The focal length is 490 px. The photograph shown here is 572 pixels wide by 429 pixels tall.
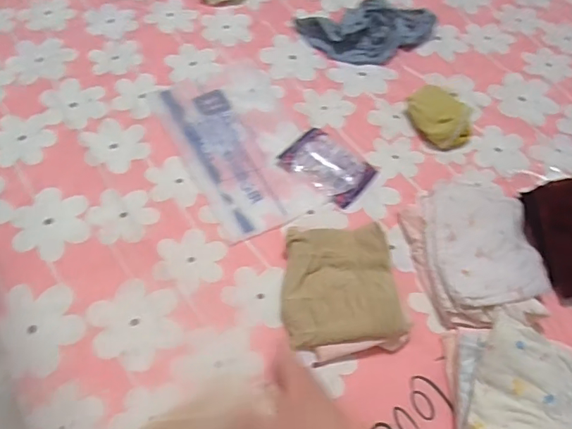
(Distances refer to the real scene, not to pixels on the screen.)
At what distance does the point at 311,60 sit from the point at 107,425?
21.87 inches

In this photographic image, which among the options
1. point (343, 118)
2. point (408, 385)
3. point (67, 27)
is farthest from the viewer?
point (67, 27)

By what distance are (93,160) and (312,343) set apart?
1.182ft

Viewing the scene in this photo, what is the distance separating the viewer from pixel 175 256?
565 mm

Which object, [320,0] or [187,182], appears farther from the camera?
[320,0]

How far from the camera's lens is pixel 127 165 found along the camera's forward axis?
2.076ft

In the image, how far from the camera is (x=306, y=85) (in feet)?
2.380

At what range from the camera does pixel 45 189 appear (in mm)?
615

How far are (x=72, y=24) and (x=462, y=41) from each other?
594 mm

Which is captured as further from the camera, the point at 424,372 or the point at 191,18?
the point at 191,18

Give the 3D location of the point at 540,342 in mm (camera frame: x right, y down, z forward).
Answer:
(250, 126, 468)

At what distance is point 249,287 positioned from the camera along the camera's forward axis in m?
0.551

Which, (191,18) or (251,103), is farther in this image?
(191,18)

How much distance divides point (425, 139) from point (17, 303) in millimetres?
536

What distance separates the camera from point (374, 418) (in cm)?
48.2

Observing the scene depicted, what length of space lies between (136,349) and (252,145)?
290 mm

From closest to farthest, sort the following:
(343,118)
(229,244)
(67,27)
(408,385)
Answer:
(408,385) < (229,244) < (343,118) < (67,27)

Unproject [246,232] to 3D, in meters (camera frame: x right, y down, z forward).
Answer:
(-0.045, 0.022, 0.586)

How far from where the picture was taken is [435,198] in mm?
603

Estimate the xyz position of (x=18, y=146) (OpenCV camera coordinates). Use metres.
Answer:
(-0.334, -0.083, 0.642)

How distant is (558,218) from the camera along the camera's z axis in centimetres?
57.8

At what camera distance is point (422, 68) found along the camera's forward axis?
2.469 ft

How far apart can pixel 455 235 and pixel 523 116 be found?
0.264 metres
